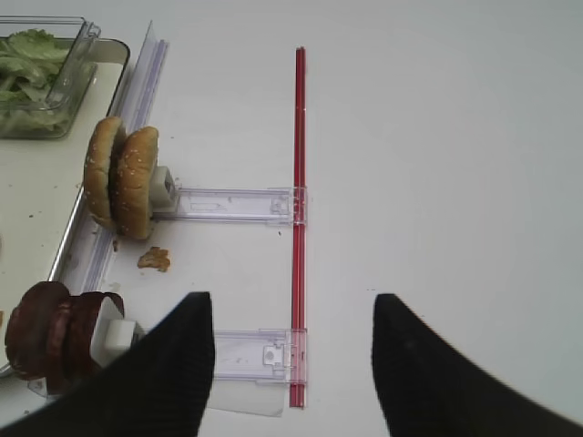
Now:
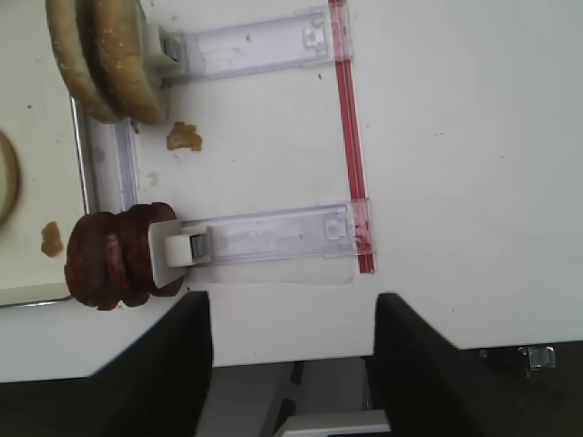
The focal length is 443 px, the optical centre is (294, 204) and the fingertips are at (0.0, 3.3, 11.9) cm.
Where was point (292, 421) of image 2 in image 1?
out of view
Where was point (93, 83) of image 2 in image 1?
[107, 179]
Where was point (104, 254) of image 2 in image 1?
[50, 317]
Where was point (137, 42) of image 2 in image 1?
[150, 165]
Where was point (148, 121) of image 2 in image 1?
[132, 232]
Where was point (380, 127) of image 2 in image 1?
[323, 276]
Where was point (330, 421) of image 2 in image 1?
out of view
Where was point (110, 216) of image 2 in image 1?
[67, 294]
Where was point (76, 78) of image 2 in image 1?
[97, 171]
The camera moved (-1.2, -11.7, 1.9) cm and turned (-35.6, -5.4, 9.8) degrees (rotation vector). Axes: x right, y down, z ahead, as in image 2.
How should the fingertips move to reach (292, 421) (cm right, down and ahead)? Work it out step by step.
In image 1: out of view, so can't triangulate
Estimated depth ≈ 31.0 cm
Right of the camera ≈ -0.1 cm
Down from the camera ≈ 15.0 cm
Offset = (right, down, depth) - fingertips = (-0.1, 15.0, 31.0) - (0.0, 3.3, 11.9) = (-0.1, 11.7, 19.1) cm
Between the fingers? no
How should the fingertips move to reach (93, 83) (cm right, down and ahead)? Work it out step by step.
In image 1: (107, 179)
Lens distortion: small
Without the rotation = (107, 179) rotated by (35.6, 5.4, -9.8) degrees = (88, -101)
Disparity in y = -101 - 83 = -184 px
Pixels from centre = -101 - 204 = -305 px
Depth = (focal length * move down - pixels from centre * move ahead) / disparity = (443 * (-11.7) - (-305) * 1.9) / (-184) = (-5183.1 - (-579.5)) / (-184) = -4603.6 / (-184) = 25.0 cm
Right of the camera = (x - centre x) * depth / focal length = (93 - 294) * 25.0 / 443 = -11.3 cm
Down from the camera = (y - centre y) * depth / focal length = (83 - 204) * 25.0 / 443 = -6.8 cm
Offset = (right, down, depth) - fingertips = (-11.3, -6.8, 25.0) - (0.0, 3.3, 11.9) = (-11.3, -10.1, 13.1) cm
Between the fingers? no
